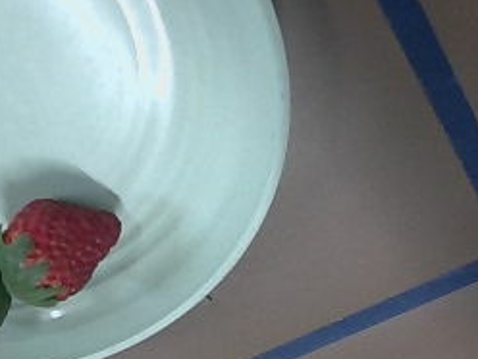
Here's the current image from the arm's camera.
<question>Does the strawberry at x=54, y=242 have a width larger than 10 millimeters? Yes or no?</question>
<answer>Yes</answer>
